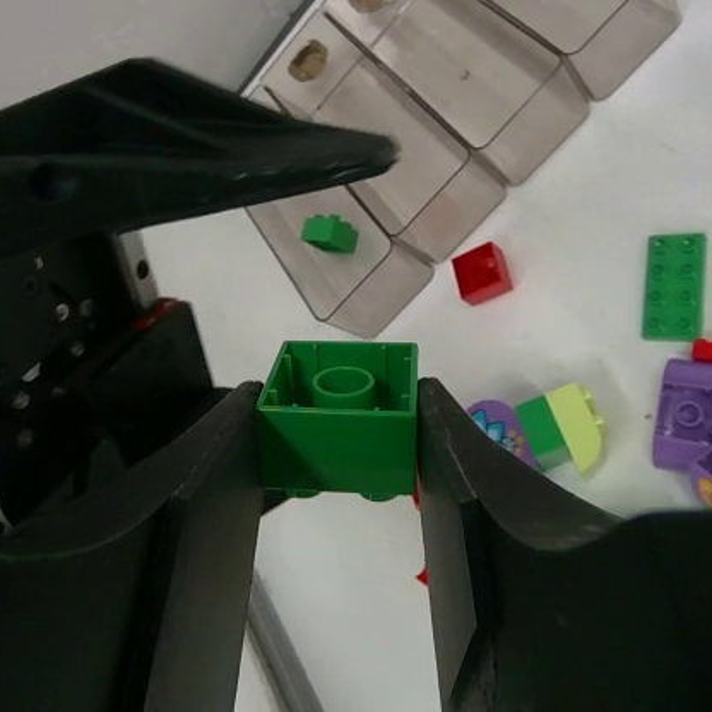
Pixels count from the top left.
The length of the small dark green lego at <673, 279> is about six centimetres.
The depth of the small dark green lego at <673, 279> is thirty-nine centimetres.
